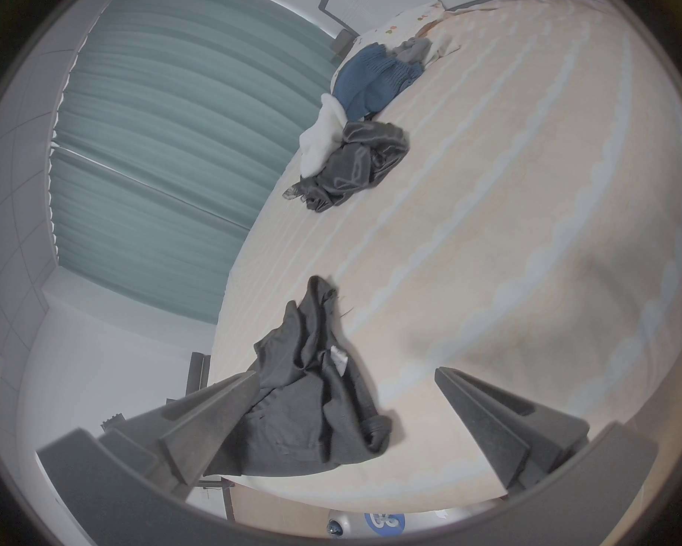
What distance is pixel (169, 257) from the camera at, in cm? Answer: 160.2 cm.
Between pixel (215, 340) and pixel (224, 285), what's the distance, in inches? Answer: 46.6 in.
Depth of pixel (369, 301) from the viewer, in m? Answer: 0.192 m.
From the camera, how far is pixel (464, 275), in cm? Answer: 12.5 cm.
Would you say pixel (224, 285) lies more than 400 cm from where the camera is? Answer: No.
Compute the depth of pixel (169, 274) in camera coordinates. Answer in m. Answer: 1.723 m.
